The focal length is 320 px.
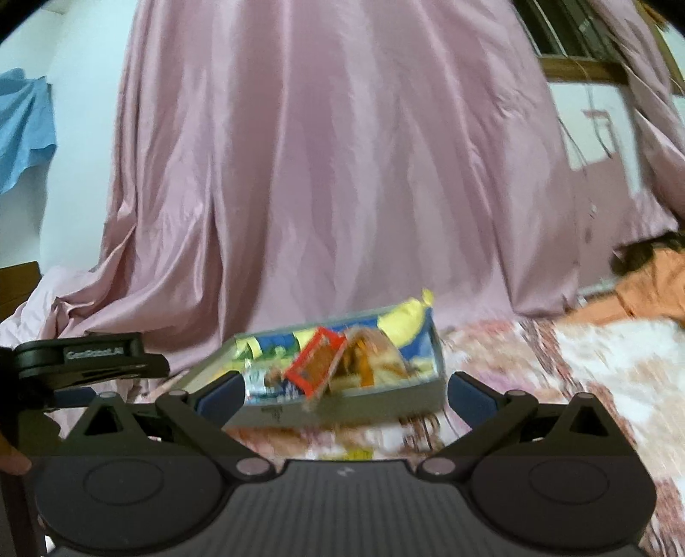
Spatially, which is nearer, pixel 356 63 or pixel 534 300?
pixel 356 63

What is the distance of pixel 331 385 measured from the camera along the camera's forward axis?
276 millimetres

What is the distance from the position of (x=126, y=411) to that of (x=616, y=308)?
2.044 ft

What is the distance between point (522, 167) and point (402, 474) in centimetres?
63.6

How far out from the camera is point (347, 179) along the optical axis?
1.887 feet

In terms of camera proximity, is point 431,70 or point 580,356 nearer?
point 580,356

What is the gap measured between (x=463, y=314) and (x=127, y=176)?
0.804 meters

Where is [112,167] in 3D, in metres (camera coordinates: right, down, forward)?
(-0.542, -0.300, 0.540)

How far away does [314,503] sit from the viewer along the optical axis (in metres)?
0.045

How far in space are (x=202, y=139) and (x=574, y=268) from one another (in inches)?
34.62

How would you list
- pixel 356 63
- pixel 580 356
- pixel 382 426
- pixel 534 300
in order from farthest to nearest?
pixel 534 300 → pixel 356 63 → pixel 580 356 → pixel 382 426

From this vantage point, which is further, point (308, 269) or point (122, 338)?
point (308, 269)

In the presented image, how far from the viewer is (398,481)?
0.051m

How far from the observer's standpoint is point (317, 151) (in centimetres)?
60.2

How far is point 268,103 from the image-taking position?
60.7 centimetres

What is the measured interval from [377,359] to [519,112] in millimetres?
556

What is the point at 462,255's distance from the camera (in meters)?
0.618

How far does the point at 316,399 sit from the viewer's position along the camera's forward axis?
0.885ft

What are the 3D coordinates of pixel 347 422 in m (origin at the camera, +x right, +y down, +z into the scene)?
(0.001, 0.129, 0.309)

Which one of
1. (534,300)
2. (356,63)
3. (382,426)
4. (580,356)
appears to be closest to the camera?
(382,426)

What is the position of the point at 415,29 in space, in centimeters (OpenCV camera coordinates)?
(15.5, -60.7, 51.7)

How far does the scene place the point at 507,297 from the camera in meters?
0.610

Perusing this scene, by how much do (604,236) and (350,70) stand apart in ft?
2.297
